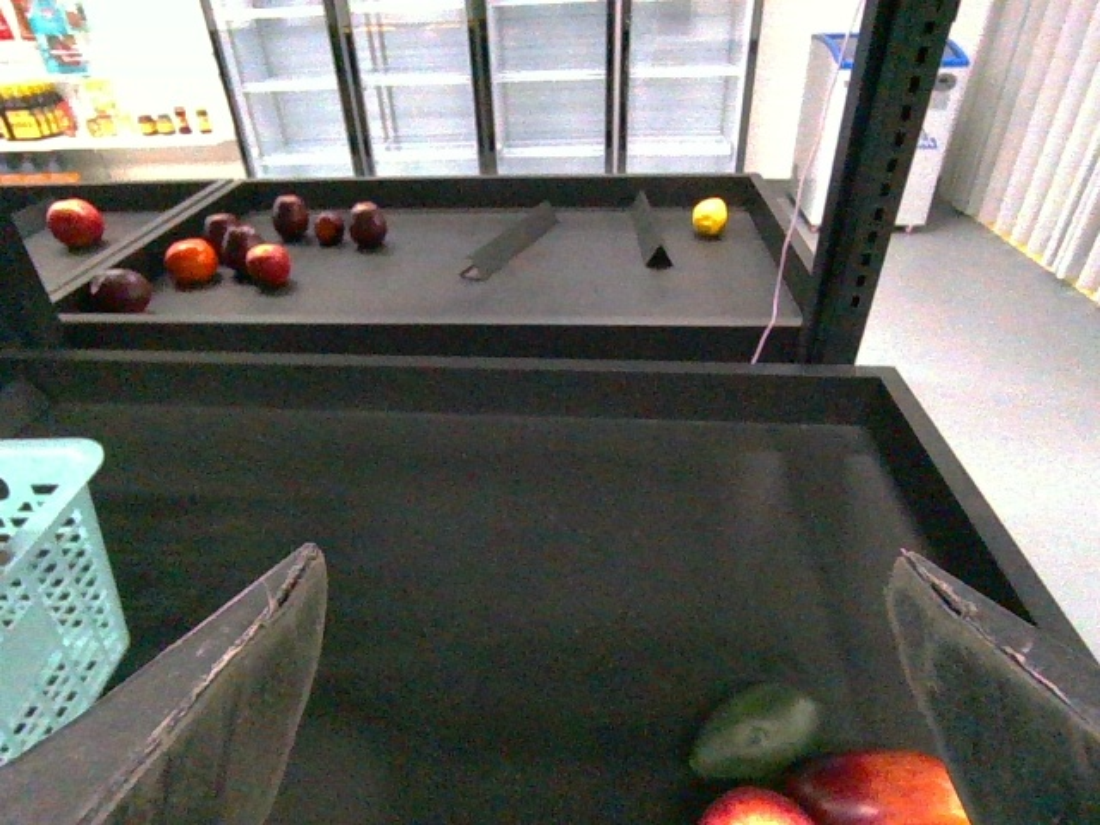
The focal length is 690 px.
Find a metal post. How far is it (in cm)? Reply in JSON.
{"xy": [903, 42], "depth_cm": 63.4}
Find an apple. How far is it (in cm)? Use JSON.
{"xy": [268, 258], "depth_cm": 119.8}
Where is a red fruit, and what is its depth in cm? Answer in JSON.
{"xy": [74, 222], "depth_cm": 138.8}
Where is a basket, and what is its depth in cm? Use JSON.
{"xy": [62, 626], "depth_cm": 49.6}
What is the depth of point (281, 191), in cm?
156.1
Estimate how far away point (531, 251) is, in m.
1.328
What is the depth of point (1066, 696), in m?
0.070
